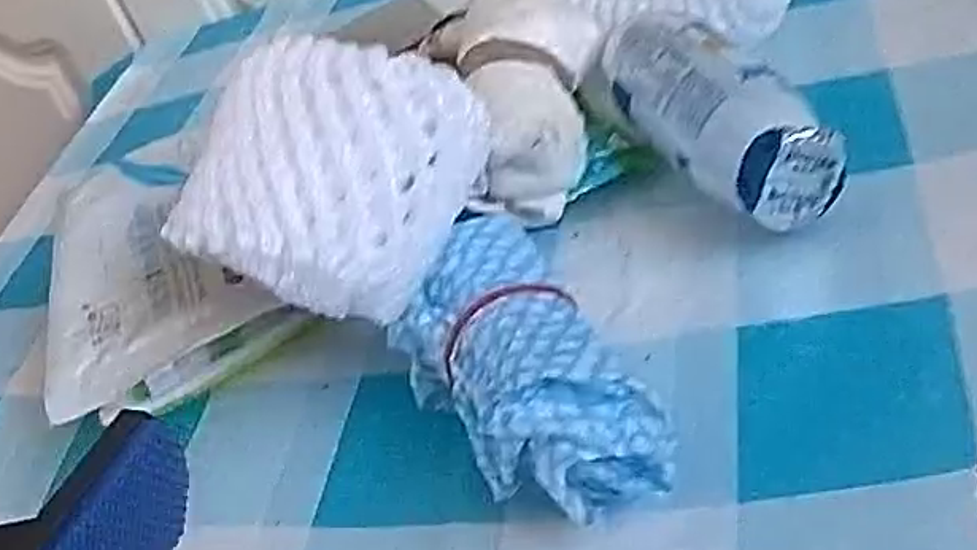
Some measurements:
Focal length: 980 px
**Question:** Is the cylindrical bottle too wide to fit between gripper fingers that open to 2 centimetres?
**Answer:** yes

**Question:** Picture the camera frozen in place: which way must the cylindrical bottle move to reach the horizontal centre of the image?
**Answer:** left

